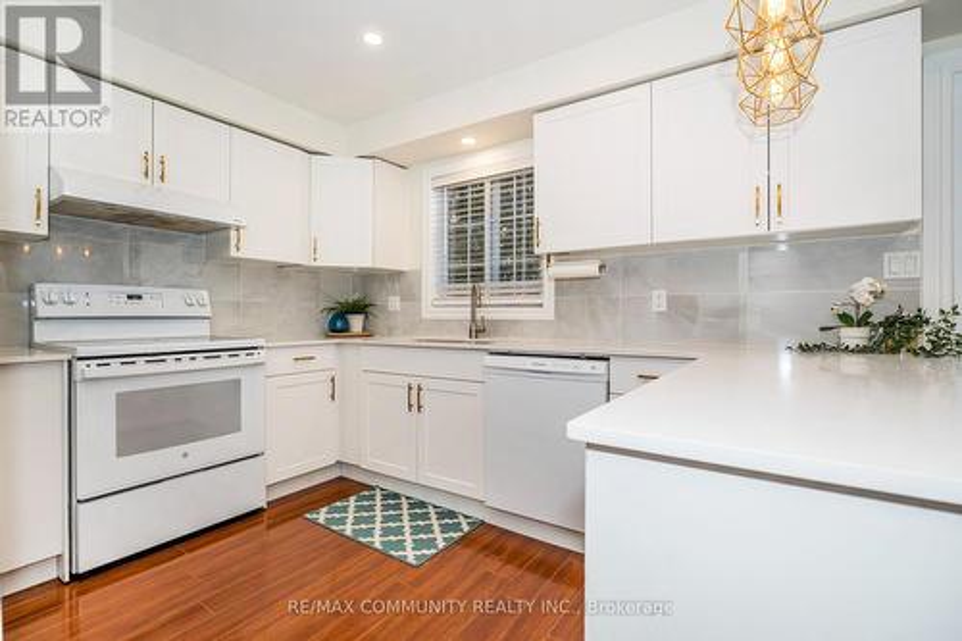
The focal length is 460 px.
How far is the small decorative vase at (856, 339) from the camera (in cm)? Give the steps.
Edge pixels: (837, 334), (871, 333)
Actual size ≈ 12.5 cm
Apparent size = √((871 − 837)² + (334 − 333)²) = 34 px
Distance from the camera = focal length × actual size / apparent size = 460 × 12.5 / 34 = 169.1 cm
